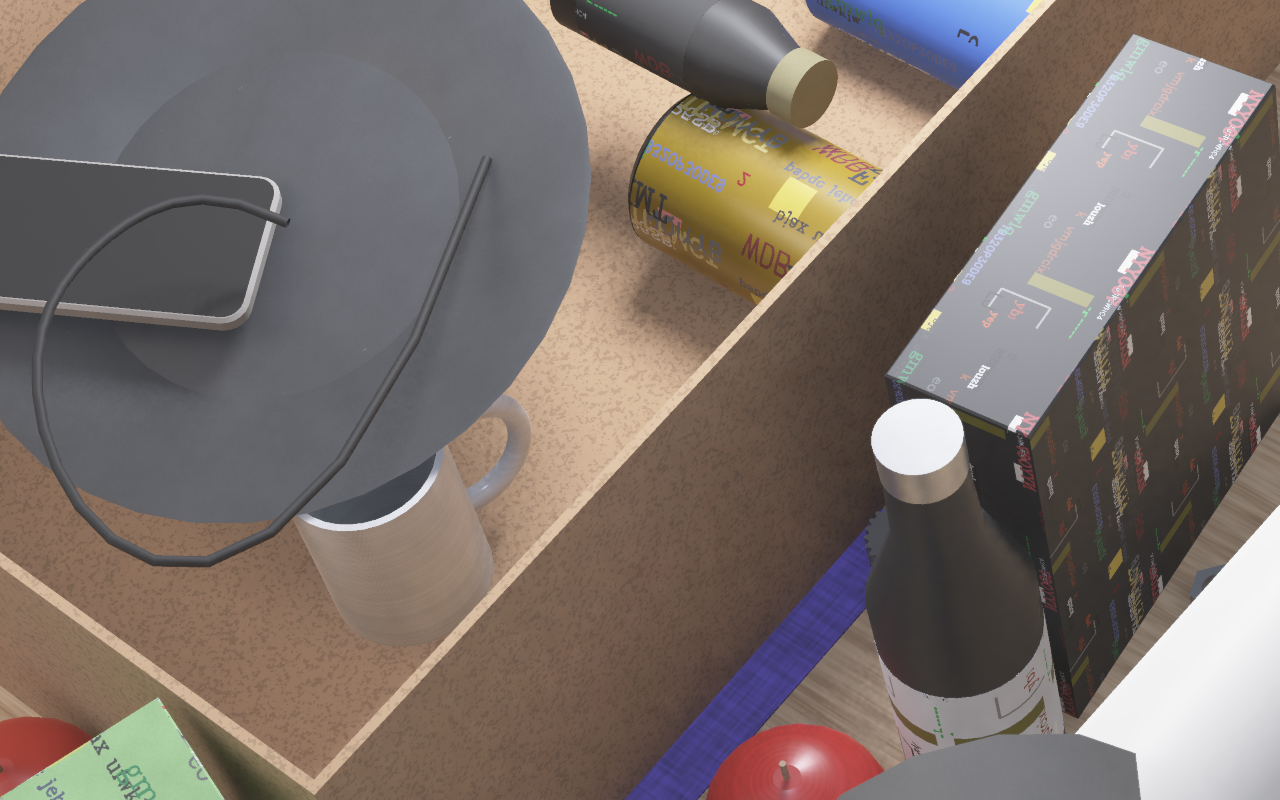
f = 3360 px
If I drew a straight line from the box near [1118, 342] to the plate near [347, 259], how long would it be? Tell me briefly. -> It comes to 0.34 meters.
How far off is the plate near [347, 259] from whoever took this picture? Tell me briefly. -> That's 1.35 meters.
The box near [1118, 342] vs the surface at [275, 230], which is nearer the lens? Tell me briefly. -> The box near [1118, 342] is nearer the lens.
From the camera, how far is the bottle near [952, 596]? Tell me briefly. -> The camera is 1.13 meters from the bottle near [952, 596].
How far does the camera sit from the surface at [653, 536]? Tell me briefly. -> Estimated at 1.22 meters.
